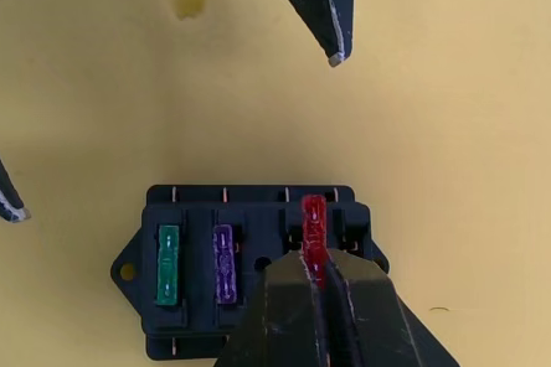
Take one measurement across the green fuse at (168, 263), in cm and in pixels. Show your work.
Real size ≈ 2.1 cm
Opposite edges: (167, 305), (169, 226)
Size in the image = sqrt((169 - 167)^2 + (305 - 226)^2) = 79 px
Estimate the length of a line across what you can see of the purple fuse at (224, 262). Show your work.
Real size ≈ 2.1 cm
Opposite edges: (223, 224), (227, 304)
Size in the image = sqrt((227 - 223)^2 + (304 - 224)^2) = 80 px
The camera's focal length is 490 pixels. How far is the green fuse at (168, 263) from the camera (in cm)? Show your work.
Depth = focal length * real size / size in the image = 490 * 2.1 / 79 = 13.0 cm
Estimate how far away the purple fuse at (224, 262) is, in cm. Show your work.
Depth = focal length * real size / size in the image = 490 * 2.1 / 80 = 12.9 cm
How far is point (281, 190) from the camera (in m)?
0.152
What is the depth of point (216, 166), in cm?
15.5
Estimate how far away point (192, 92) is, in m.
0.157
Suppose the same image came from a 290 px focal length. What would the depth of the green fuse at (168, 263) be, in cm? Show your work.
Depth = focal length * real size / size in the image = 290 * 2.1 / 79 = 7.7 cm
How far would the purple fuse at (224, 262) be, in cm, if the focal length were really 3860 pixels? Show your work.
Depth = focal length * real size / size in the image = 3860 * 2.1 / 80 = 101.3 cm
